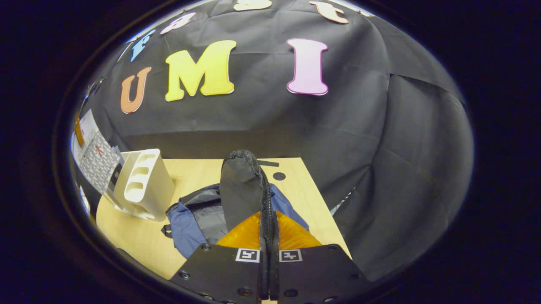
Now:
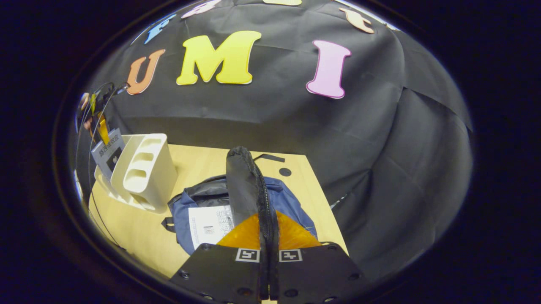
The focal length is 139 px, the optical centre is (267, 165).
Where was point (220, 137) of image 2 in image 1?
[212, 147]
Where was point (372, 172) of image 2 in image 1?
[373, 167]
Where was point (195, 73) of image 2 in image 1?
[181, 88]
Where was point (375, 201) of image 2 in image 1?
[380, 197]
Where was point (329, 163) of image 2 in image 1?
[325, 162]
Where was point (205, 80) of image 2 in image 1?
[191, 94]
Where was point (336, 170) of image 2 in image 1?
[334, 169]
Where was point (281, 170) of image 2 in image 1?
[275, 175]
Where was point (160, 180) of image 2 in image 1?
[158, 192]
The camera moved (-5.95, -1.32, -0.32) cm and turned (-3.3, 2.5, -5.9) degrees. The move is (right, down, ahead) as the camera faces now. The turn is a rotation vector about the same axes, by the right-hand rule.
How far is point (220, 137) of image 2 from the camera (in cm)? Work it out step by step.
Same point in image 1: (212, 147)
Lens distortion: too large to triangulate
Depth by eye: about 65.7 cm
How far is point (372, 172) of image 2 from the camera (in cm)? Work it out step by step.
Same point in image 1: (373, 167)
Lens distortion: too large to triangulate
Depth by eye: about 71.6 cm
